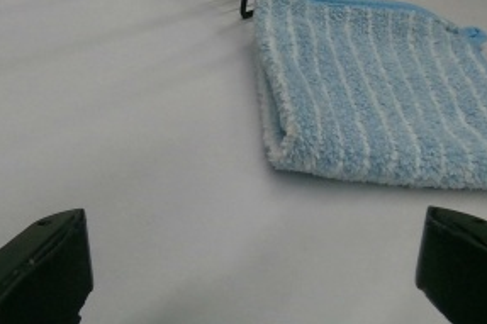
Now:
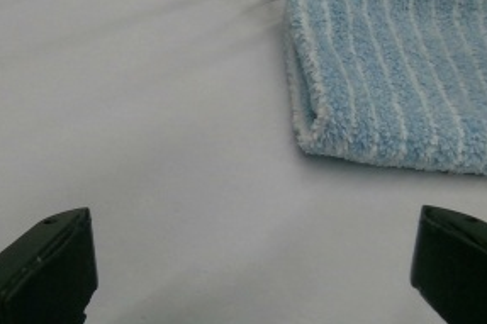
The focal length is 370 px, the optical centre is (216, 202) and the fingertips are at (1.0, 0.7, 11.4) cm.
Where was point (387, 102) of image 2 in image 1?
[350, 121]
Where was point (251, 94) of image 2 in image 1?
[224, 111]
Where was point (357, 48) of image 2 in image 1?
[322, 70]
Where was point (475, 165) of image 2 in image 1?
[433, 178]
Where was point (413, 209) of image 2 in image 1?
[377, 221]
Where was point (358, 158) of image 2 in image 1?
[326, 173]
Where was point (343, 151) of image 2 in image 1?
[311, 167]
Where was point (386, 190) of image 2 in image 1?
[351, 204]
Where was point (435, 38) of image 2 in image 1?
[392, 60]
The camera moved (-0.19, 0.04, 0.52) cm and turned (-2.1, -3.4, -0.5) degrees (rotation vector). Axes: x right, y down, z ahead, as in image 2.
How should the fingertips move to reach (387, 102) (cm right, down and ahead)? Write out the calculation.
Same point in image 1: (350, 121)
Lens distortion: small
Without the rotation = (350, 121) rotated by (2.1, 3.4, 0.5) degrees = (378, 106)
Parallax in x = 378 - 387 = -9 px, too small to triangulate
Estimated depth ~ 17.8 cm
Right of the camera = (x - centre x) * depth / focal length = (387 - 216) * 17.8 / 370 = 8.2 cm
Down from the camera = (y - centre y) * depth / focal length = (102 - 202) * 17.8 / 370 = -4.8 cm
From the fingertips = (right, down, depth) - fingertips = (8.2, -4.8, 17.8) - (1.0, 0.7, 11.4) = (7.2, -5.5, 6.4) cm
Between the fingers? no
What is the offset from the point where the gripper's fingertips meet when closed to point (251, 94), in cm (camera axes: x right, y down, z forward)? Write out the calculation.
Same point in image 1: (224, 111)
Lens distortion: small
Without the rotation = (224, 111) rotated by (2.1, 3.4, 0.5) degrees = (247, 96)
Parallax in x = 247 - 251 = -4 px, too small to triangulate
Estimated depth ~ 20.2 cm
Right of the camera = (x - centre x) * depth / focal length = (251 - 216) * 20.2 / 370 = 1.9 cm
Down from the camera = (y - centre y) * depth / focal length = (94 - 202) * 20.2 / 370 = -5.9 cm
From the fingertips = (right, down, depth) - fingertips = (1.9, -5.9, 20.2) - (1.0, 0.7, 11.4) = (0.9, -6.6, 8.8) cm
Between the fingers? no
